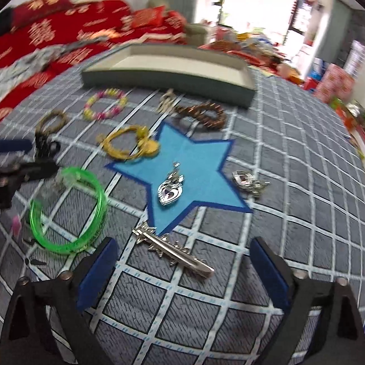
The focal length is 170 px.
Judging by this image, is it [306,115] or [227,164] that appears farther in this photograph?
[306,115]

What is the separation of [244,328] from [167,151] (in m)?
0.170

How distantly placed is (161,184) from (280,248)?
0.384ft

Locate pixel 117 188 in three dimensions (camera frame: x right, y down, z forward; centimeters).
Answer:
(-5.6, 0.5, 14.1)

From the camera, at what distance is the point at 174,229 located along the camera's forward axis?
0.416 ft

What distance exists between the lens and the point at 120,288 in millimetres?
97

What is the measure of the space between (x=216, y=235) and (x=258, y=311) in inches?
2.80

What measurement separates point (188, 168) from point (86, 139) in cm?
12.1

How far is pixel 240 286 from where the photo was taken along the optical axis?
10.4 cm

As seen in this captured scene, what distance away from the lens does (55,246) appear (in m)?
0.098

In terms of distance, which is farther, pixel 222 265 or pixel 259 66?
pixel 259 66

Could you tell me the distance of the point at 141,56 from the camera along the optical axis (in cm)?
33.9

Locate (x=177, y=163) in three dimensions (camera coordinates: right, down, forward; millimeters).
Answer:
(-4, -17, 155)

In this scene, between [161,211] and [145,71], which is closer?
[161,211]

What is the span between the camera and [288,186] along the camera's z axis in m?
0.161

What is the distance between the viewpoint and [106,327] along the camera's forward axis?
79mm

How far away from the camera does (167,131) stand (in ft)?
0.606
